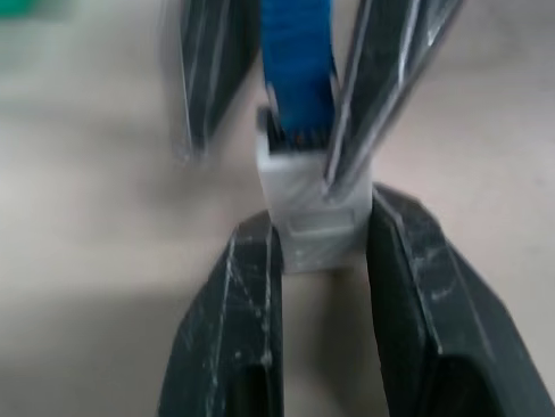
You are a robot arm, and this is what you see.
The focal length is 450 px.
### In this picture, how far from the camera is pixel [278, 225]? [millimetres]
86 millimetres, roughly.

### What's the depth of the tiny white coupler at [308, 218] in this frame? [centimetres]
Around 8.5 centimetres.

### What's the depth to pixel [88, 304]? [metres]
Looks like 0.096 metres.

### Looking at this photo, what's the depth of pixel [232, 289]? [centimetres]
It's 6.8 centimetres away.

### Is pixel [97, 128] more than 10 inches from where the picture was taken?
No.

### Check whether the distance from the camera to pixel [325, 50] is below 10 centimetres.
Yes.

